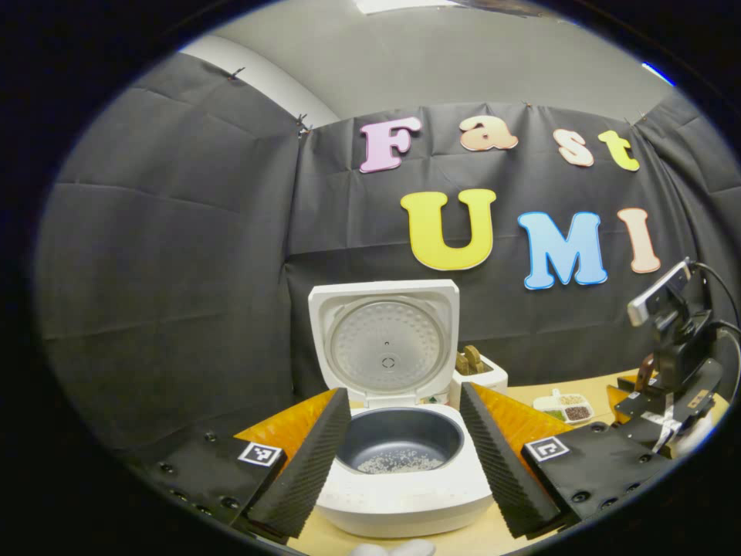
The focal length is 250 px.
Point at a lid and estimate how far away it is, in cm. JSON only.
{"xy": [385, 323], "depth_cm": 42.8}
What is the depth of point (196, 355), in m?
0.539
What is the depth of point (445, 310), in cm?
42.4
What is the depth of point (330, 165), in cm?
104.9
